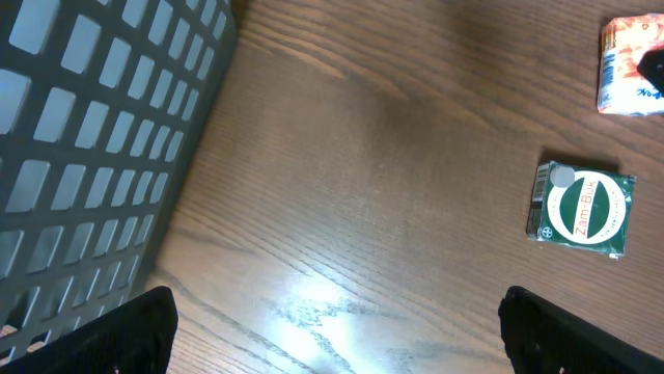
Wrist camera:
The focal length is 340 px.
How much more must the gripper move forward for its fingers to be level with the green box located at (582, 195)?
A. 3.4 inches
B. 6.2 inches
B.

What's the forward offset of the snack packet located at (633, 34) from the fingertips along the tool axis?
A. 13.3 inches
B. 5.1 inches
C. 8.3 inches
C.

How far to the left or right of where the gripper is pointing is the green box?
A. right: 7.5 inches
B. left: 7.5 inches
A.

Quick one: lateral offset from the jaws to the snack packet located at (633, 34)?
A. left: 9.0 inches
B. right: 9.0 inches
B.

